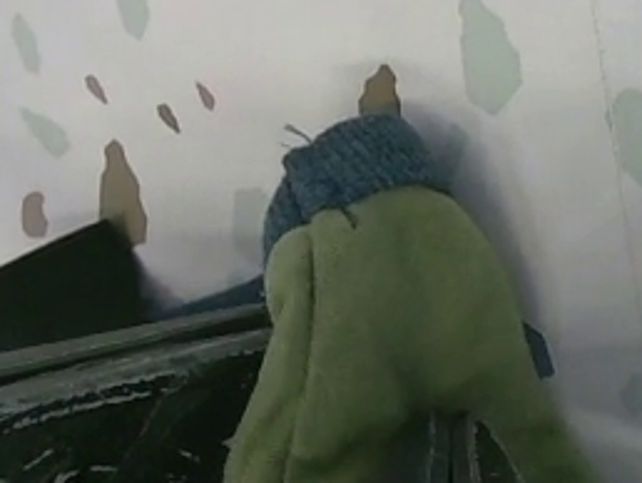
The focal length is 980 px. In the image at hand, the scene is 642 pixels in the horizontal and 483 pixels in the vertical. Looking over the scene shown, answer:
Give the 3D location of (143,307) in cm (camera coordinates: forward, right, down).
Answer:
(21.3, -3.7, 1.4)

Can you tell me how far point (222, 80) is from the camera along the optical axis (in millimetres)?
176

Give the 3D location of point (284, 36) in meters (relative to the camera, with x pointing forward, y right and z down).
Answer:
(0.162, -0.005, -0.033)

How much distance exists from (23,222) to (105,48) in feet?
0.192

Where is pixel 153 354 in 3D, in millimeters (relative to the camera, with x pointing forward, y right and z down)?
(134, -22, 15)

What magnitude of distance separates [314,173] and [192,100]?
48mm

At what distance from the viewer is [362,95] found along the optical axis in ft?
0.514

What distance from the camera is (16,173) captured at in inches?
8.97

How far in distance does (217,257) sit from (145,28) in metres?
0.044

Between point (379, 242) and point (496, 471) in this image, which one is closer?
point (496, 471)

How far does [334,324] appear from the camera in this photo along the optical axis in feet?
0.435

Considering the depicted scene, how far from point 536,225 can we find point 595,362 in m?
0.023

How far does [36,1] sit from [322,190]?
0.295ft

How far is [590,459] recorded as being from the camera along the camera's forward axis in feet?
0.499

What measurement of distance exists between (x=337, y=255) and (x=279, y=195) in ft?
0.055

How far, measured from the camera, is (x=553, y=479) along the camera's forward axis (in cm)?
14.2

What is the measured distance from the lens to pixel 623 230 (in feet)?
0.441

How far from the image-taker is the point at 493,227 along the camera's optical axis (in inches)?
5.86

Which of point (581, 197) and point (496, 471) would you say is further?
point (581, 197)

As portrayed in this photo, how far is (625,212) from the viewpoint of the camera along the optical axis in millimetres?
133

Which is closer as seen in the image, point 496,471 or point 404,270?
point 496,471
